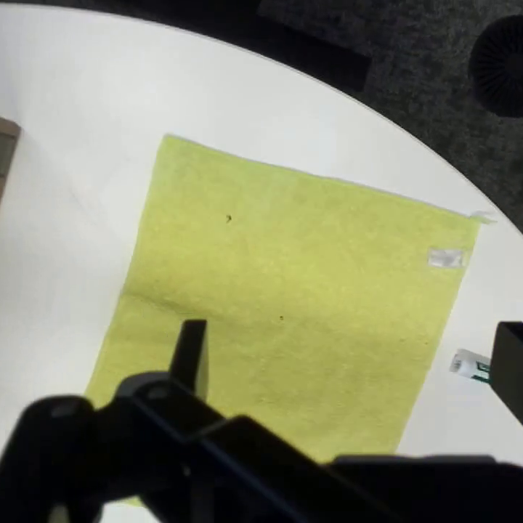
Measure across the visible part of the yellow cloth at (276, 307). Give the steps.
Real span ≈ 31.2 cm
Opposite edges: (129, 269), (435, 350)
Span in the image = √((435 - 129)² + (350 - 269)²) = 317 px
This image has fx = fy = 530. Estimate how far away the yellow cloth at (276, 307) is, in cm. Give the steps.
Distance from the camera = focal length × real span / span in the image = 530 × 31.2 / 317 = 52.2 cm
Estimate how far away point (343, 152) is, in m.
0.49
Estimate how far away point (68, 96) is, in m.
0.47
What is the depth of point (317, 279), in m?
0.52
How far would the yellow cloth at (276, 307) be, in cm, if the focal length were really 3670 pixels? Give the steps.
Distance from the camera = focal length × real span / span in the image = 3670 × 31.2 / 317 = 361.2 cm
